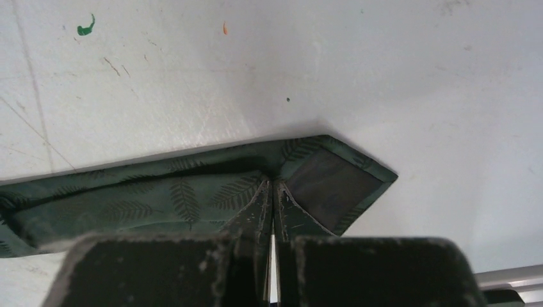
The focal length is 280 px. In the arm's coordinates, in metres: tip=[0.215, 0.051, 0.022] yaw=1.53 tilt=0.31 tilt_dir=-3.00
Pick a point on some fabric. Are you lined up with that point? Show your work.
Fabric: at (180, 194)
Spot straight below the gripper: (273, 173)
Gap right in the picture ≈ -0.057 m
Gap up in the picture ≈ -0.015 m
Picture right, in the arm's axes = (cos(yaw), sin(yaw)) = (cos(1.53), sin(1.53)) = (0.041, 0.999)
Picture up, in the arm's axes = (-sin(yaw), cos(yaw)) = (-0.999, 0.041)
Move = gap right * picture right + gap up * picture up = -0.057 * (0.041, 0.999) + (-0.015) * (-0.999, 0.041) = (0.013, -0.058) m
Goal = tip + move = (0.215, 0.051) + (0.013, -0.058) = (0.228, -0.007) m
Distance to move = sqrt(0.013^2 + (-0.058)^2) = 0.059 m
Lined up (within 0.02 m)? 0.059 >= 0.02, so no
